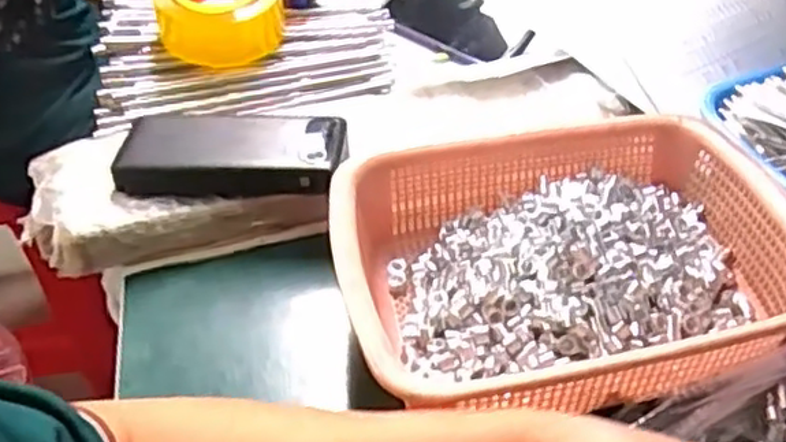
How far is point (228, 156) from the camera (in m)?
0.573
